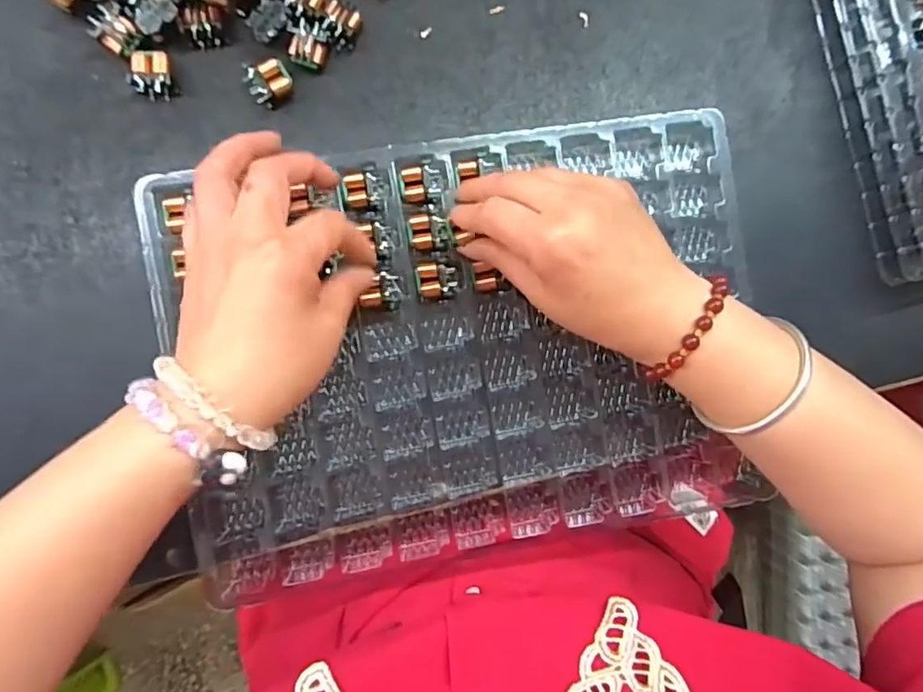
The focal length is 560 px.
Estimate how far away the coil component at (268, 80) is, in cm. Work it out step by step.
Edge pixels: (254, 63), (277, 108)
Actual span ≈ 2.8 cm
Span in the image = sqrt((277 - 254)^2 + (108 - 63)^2) = 51 px
Distance = focal length * actual span / span in the image = 560 * 2.8 / 51 = 30.7 cm
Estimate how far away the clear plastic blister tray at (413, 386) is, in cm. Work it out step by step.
Edge pixels: (159, 350), (744, 254)
Actual span ≈ 34.6 cm
Span in the image = sqrt((744 - 159)^2 + (350 - 254)^2) = 593 px
Distance = focal length * actual span / span in the image = 560 * 34.6 / 593 = 32.7 cm
